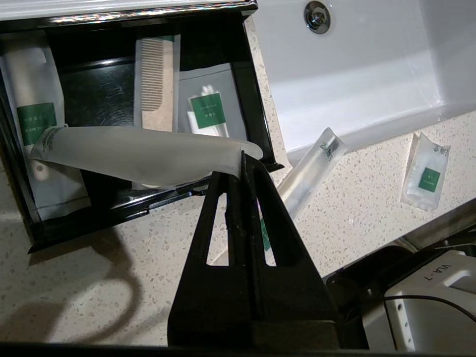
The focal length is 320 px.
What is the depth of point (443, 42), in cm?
60.2
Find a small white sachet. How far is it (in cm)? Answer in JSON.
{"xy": [425, 174], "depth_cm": 42.7}
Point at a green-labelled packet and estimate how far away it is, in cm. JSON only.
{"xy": [35, 121], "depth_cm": 24.1}
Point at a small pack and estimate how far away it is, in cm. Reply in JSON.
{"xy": [208, 109], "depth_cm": 30.0}
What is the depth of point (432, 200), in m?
0.437
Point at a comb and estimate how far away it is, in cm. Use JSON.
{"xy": [154, 82], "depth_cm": 28.1}
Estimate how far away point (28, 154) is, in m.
0.241
